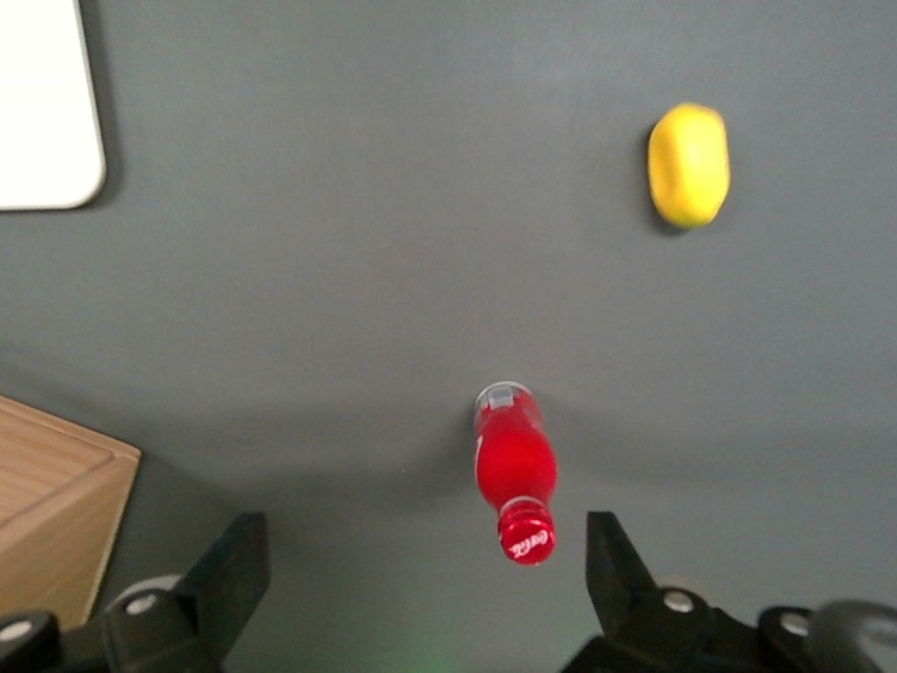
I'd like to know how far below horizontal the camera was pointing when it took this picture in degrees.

78°.

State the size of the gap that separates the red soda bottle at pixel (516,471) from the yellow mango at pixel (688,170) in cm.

15.7 centimeters.

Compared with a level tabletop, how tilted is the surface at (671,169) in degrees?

67°.

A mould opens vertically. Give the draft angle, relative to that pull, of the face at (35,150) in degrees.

89°.

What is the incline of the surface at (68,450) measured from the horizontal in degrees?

87°.

